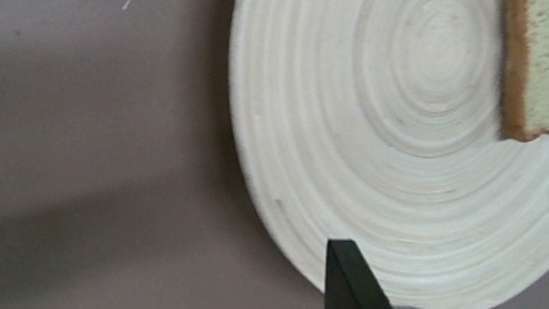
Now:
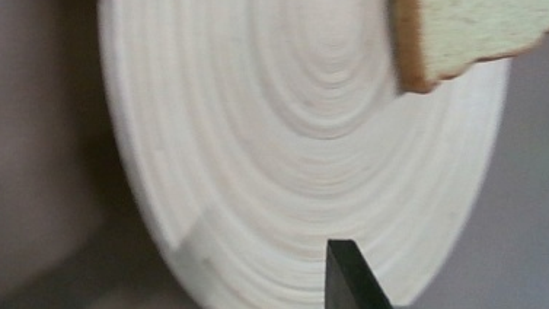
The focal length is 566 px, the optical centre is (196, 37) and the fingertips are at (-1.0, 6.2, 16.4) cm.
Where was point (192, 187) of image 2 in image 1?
[280, 149]
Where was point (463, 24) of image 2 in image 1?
out of view
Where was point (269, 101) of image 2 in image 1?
[363, 110]
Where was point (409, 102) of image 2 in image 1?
[509, 147]
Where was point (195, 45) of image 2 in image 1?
[304, 53]
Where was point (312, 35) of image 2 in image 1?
[414, 68]
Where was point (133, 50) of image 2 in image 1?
[250, 44]
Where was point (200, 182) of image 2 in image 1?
[287, 149]
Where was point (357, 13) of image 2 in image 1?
[465, 59]
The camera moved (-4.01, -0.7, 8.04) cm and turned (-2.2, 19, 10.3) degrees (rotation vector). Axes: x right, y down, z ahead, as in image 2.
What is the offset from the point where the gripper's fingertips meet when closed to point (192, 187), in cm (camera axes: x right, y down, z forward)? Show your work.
Same point in image 1: (280, 149)
Lens distortion: small
With the camera's turn undone = (280, 149) rotated by (2.2, -19, -10.3) degrees = (108, 127)
Disparity in x = 108 - 192 = -84 px
Pixels from centre = 108 - 196 = -88 px
Depth = (focal length * move right - pixels from centre * move ahead) / disparity = (566 * (-4.01) - (-88) * 8.04) / (-84) = (-2269.66 - (-707.52)) / (-84) = -1562.14 / (-84) = 18.6 cm
Right of the camera = (x - centre x) * depth / focal length = (192 - 196) * 18.6 / 566 = -0.1 cm
Down from the camera = (y - centre y) * depth / focal length = (187 - 37) * 18.6 / 566 = 4.9 cm
Offset = (right, down, depth) - fingertips = (-0.1, 4.9, 18.6) - (-1.0, 6.2, 16.4) = (0.9, -1.3, 2.2) cm
Between the fingers? no
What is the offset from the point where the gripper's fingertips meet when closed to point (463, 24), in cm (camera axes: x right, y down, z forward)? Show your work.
Same point in image 1: out of view, so can't triangulate
Depth ~ 30.5 cm
Right of the camera = (x - centre x) * depth / focal length = (463 - 196) * 30.5 / 566 = 14.4 cm
Down from the camera = (y - centre y) * depth / focal length = (24 - 37) * 30.5 / 566 = -0.7 cm
Offset = (right, down, depth) - fingertips = (14.4, -0.7, 30.5) - (-1.0, 6.2, 16.4) = (15.4, -6.9, 14.1) cm
Between the fingers? no
